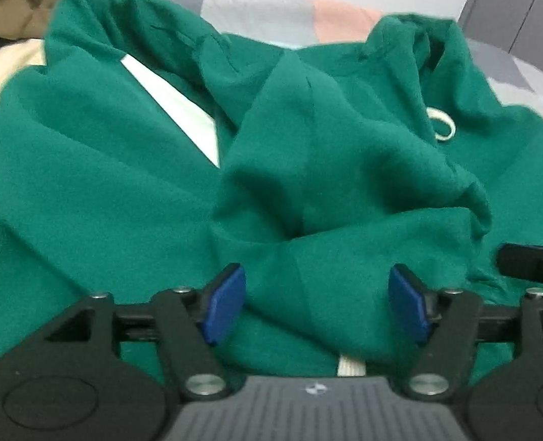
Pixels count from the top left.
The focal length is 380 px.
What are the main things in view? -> Crumpled green fabric, a black gripper with blue pads, and a pale multicoloured surface
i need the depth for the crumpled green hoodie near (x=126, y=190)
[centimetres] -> 20.3 cm
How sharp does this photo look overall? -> It looks somewhat soft and slightly blurry, with little fine detail.
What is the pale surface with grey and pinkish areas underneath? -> The crumpled green fabric
